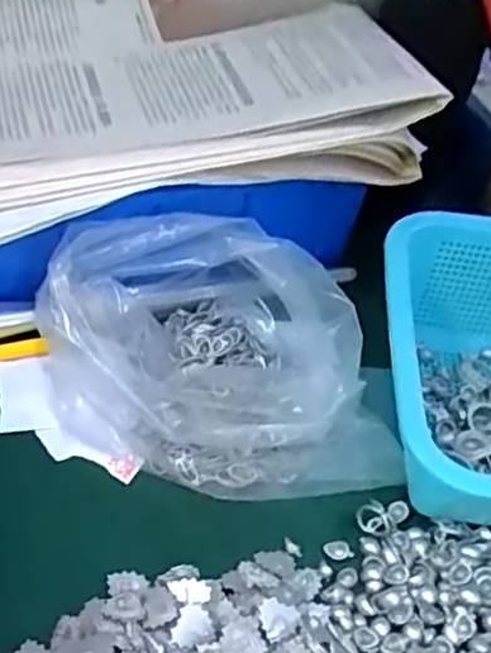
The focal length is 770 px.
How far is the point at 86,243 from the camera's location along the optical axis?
0.404 m

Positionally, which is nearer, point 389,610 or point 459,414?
point 389,610

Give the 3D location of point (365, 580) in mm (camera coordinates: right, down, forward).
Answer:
(59, 126, 371)

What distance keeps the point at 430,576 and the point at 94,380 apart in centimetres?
19.9

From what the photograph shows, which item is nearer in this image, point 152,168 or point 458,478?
point 458,478

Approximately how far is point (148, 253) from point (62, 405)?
0.310 ft

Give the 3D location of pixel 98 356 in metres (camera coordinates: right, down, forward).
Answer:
(-0.079, 0.017, 0.410)

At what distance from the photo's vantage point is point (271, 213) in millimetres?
460

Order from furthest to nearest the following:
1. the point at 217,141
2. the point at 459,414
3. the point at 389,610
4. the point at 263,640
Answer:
1. the point at 459,414
2. the point at 217,141
3. the point at 389,610
4. the point at 263,640

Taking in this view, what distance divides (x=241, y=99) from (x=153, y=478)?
0.200 m

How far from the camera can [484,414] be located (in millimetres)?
453

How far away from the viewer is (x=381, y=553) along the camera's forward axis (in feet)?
1.256

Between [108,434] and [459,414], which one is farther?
[459,414]

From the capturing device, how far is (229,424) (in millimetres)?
404

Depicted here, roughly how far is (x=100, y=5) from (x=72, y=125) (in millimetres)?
116

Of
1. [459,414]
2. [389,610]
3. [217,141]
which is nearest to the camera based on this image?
[389,610]

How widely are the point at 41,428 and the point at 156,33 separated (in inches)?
9.41

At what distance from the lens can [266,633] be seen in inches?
13.04

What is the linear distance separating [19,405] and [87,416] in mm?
40

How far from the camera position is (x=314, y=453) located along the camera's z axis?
16.34 inches

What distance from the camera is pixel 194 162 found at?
40.1 cm

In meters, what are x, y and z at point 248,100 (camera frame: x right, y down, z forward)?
(0.000, -0.111, 0.422)

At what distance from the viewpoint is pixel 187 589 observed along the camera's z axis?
343mm
